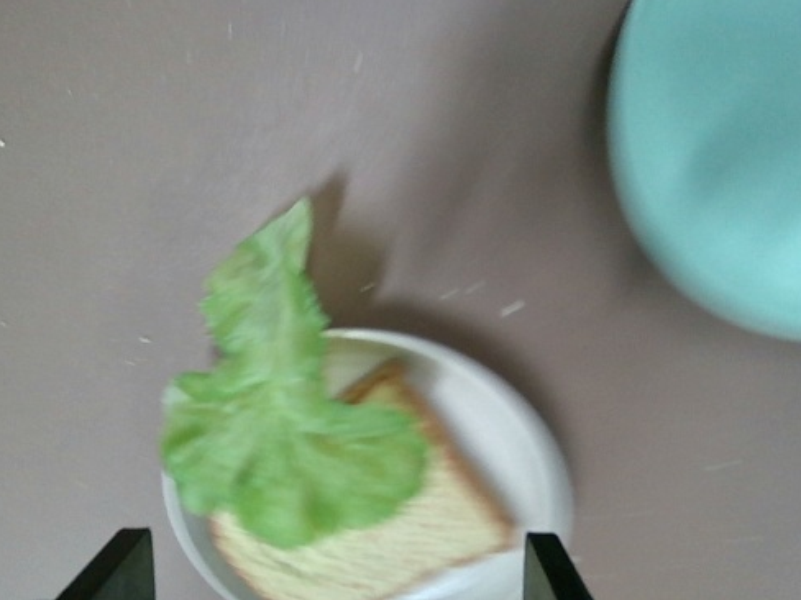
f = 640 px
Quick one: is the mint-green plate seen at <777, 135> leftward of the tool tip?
No
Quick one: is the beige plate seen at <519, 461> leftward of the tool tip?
No
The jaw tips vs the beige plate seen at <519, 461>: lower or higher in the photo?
Lower
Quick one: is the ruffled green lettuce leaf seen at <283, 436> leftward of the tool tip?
Yes
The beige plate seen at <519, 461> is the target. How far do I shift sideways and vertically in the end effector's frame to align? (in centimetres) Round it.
8 centimetres right, then 3 centimetres down
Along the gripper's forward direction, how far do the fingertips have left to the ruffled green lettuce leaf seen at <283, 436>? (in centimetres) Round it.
8 centimetres
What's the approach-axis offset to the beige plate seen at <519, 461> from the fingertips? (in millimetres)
140 millimetres
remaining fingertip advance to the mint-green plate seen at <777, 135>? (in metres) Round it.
0.10 metres
